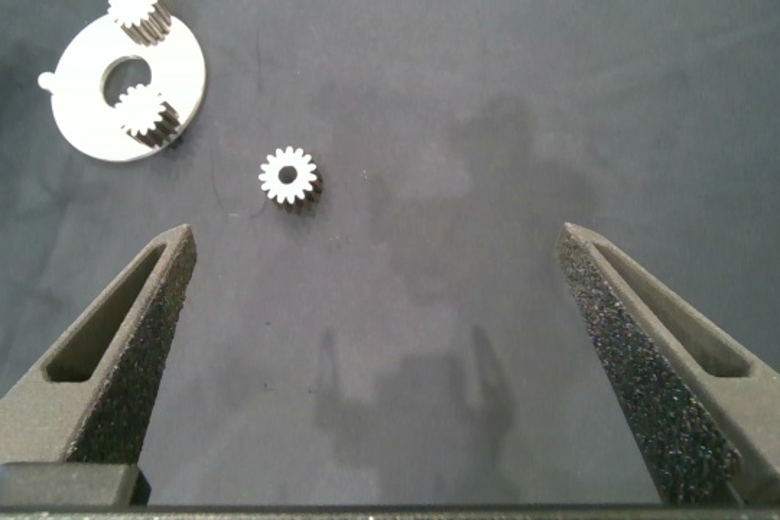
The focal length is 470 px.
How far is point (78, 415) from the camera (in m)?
0.071
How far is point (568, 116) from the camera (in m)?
0.332
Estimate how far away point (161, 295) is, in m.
0.101
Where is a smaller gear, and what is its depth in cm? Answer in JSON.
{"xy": [292, 182], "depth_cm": 34.7}
